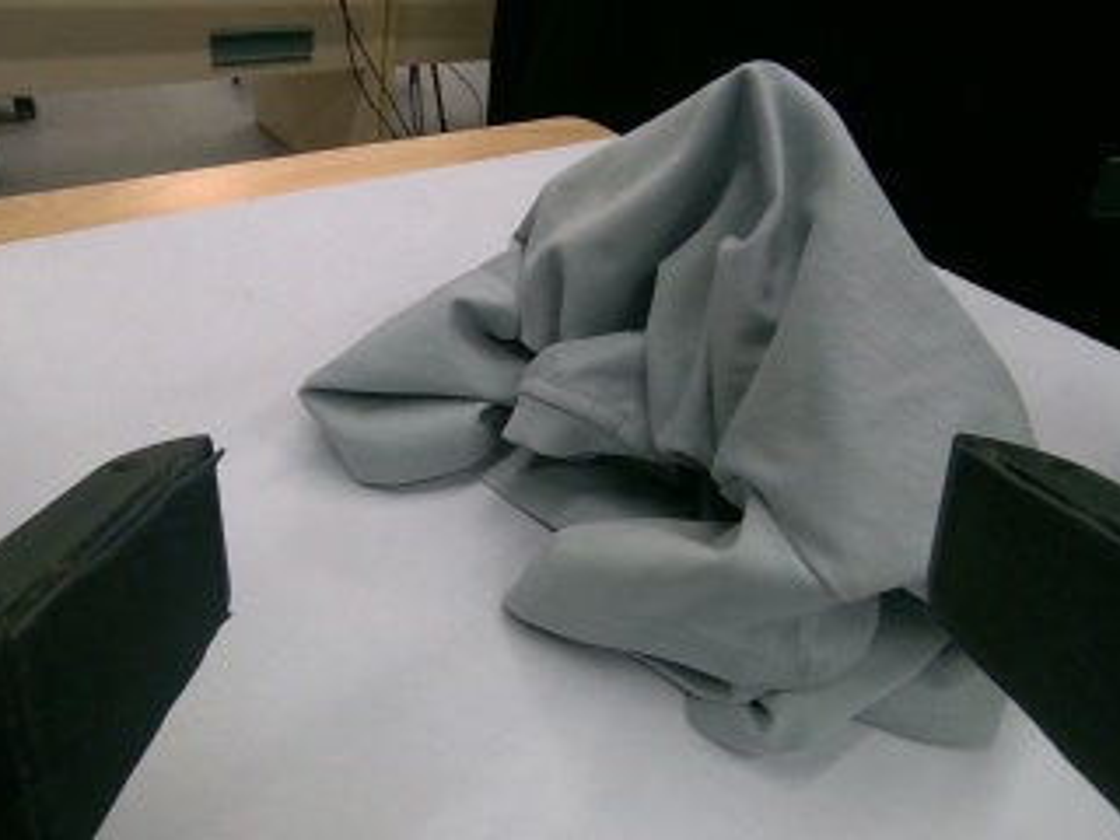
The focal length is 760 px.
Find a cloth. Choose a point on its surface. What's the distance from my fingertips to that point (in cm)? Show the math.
Where the fingertips would meet: at (566, 463), depth: about 11.2 cm
Cloth: at (705, 372), depth: about 24.5 cm
Ahead = object depth - fingertip depth = 24.5 - 11.2 = 13.3 cm
Right of the fingertips: about 5.8 cm
Down from the fingertips: about -2.1 cm
Straight-line distance = sqrt(ahead^2 + right^2 + down^2) = sqrt(13.3^2 + 5.8^2 + (-2.1)^2) = 14.7 cm
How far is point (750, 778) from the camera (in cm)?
22.4
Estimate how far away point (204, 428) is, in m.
0.303
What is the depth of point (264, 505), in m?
0.277
